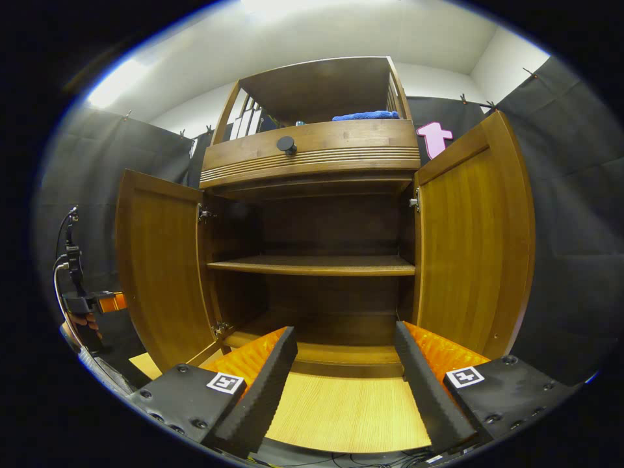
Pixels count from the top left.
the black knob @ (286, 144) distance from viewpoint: 41.3 cm
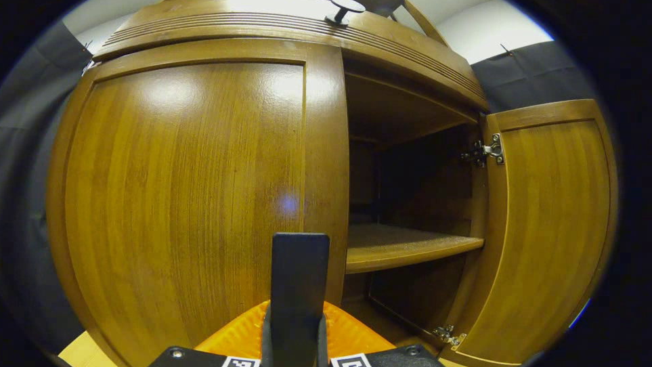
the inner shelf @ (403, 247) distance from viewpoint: 24.8 cm
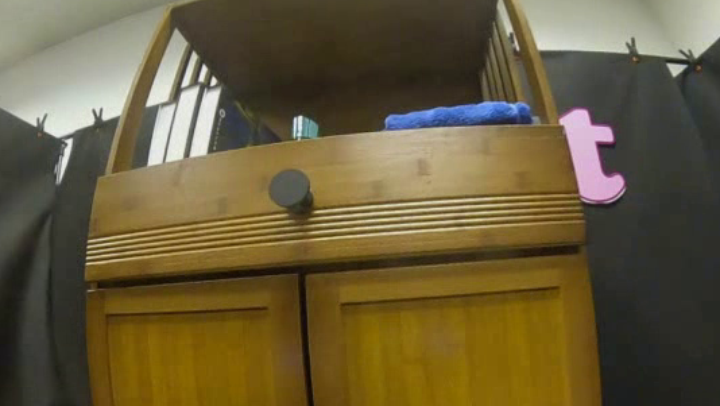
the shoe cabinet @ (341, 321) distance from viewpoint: 39.7 cm
